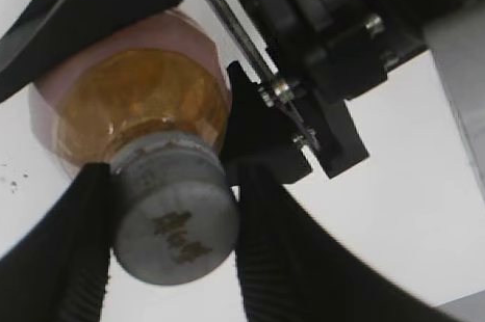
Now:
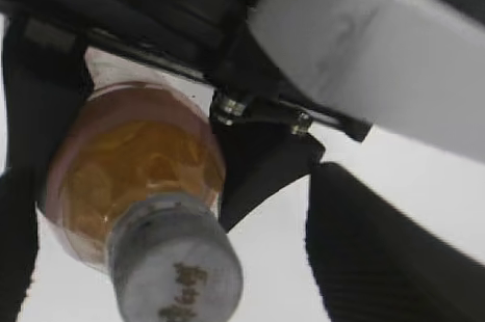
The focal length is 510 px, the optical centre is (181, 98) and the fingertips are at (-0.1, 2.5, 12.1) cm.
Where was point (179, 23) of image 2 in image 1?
out of view
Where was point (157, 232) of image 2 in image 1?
[177, 169]
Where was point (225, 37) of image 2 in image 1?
[331, 26]
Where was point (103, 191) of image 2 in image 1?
[116, 105]
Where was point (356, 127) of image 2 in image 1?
[335, 163]
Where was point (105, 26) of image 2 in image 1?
out of view
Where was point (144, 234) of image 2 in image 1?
[163, 166]
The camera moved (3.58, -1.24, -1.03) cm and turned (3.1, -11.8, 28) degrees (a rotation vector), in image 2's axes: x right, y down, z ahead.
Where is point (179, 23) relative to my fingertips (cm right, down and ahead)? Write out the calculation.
Match in image 1: out of view, so can't triangulate
Depth by eye ≈ 12.9 cm
Right of the camera = (x − centre x) × depth / focal length = (179 − 181) × 12.9 / 510 = -0.1 cm
Down from the camera = (y − centre y) × depth / focal length = (23 − 98) × 12.9 / 510 = -1.9 cm
From the fingertips = (right, down, depth) − fingertips = (-0.1, -1.9, 12.9) − (-0.1, 2.5, 12.1) = (0.0, -4.4, 0.8) cm
Is that point where the fingertips would close? no
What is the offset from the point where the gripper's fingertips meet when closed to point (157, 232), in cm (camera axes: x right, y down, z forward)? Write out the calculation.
Match in image 1: (177, 169)
Lens distortion: small
Without the rotation = (177, 169) rotated by (-3.1, 11.8, -28) degrees = (322, 166)
Shift in x = 322 − 157 = 165 px
Pixels from centre = 322 − 181 = 141 px
Depth = (focal length × move right − pixels from centre × move ahead) / shift = (510 × 3.58 − 141 × (-1.03)) / 165 = (1825.8 − (-145.23)) / 165 = 1971.03 / 165 = 11.9 cm
Right of the camera = (x − centre x) × depth / focal length = (157 − 181) × 11.9 / 510 = -0.6 cm
Down from the camera = (y − centre y) × depth / focal length = (232 − 98) × 11.9 / 510 = 3.1 cm
From the fingertips = (right, down, depth) − fingertips = (-0.6, 3.1, 11.9) − (-0.1, 2.5, 12.1) = (-0.5, 0.6, -0.2) cm
Is that point where the fingertips would close? yes
